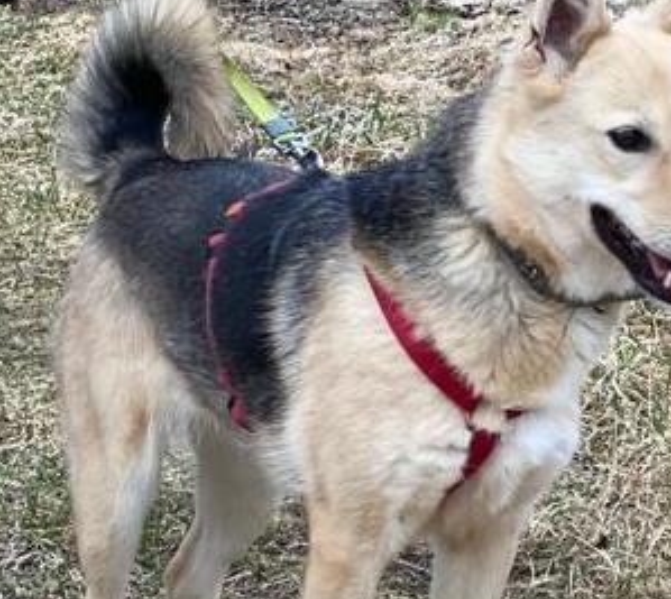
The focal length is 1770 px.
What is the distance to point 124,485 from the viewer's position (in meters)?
3.18

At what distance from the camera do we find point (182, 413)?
322 cm

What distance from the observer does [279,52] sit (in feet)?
23.1

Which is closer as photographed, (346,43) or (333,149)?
(333,149)

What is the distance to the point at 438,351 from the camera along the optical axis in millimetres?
2771

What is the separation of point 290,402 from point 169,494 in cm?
150

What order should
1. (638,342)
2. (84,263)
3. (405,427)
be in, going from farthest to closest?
(638,342), (84,263), (405,427)

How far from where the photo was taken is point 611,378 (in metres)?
4.56

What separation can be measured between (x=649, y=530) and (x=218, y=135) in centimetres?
138

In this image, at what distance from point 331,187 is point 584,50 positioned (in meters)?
0.54

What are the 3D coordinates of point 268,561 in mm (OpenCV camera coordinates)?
(-154, 603, 4057)

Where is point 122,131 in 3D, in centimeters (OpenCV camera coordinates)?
(-42, -33, 349)

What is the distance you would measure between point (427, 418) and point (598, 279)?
0.36 meters

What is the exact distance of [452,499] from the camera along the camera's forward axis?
9.37 ft

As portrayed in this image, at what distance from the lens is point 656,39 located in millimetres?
2910

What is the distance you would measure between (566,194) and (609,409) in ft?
5.90

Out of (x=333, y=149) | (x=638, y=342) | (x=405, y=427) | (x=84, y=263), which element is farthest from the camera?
(x=333, y=149)

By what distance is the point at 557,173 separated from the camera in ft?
9.02

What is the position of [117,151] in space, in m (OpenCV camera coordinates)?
(-0.42, -0.29, 3.50)

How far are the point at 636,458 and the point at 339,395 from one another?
167 cm

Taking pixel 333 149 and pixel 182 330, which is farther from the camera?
pixel 333 149

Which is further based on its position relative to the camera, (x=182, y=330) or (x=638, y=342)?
(x=638, y=342)

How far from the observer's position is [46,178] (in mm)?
6192
